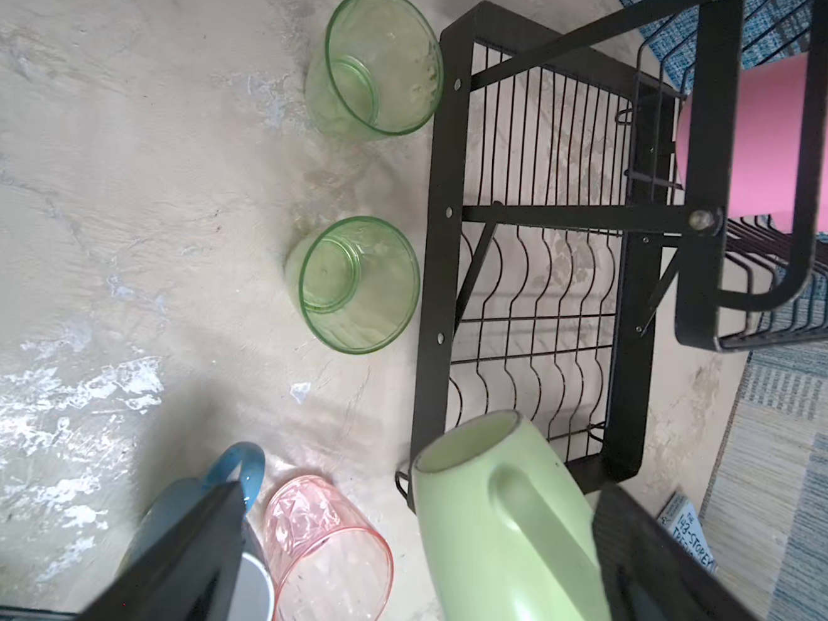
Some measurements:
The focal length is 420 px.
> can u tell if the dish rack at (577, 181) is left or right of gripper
Right, as far as I can tell.
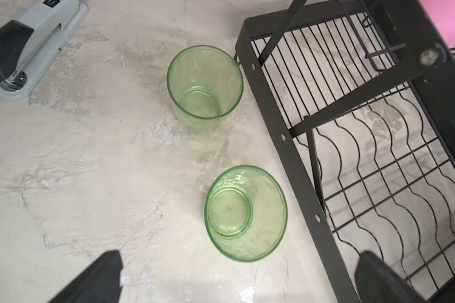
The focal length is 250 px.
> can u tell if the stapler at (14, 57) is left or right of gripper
Left, as far as I can tell.
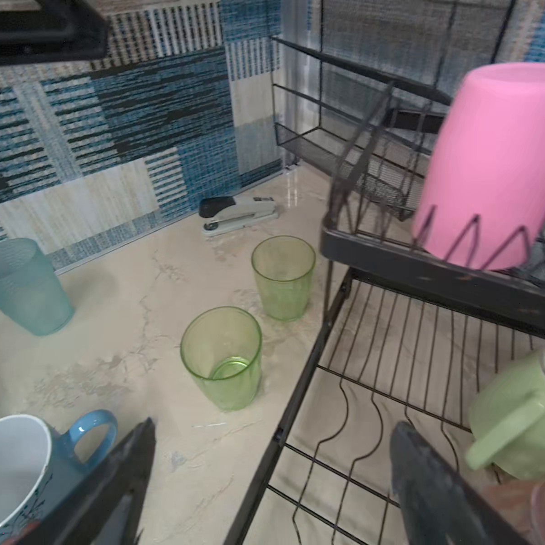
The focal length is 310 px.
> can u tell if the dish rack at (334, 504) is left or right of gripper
Right, as far as I can tell.
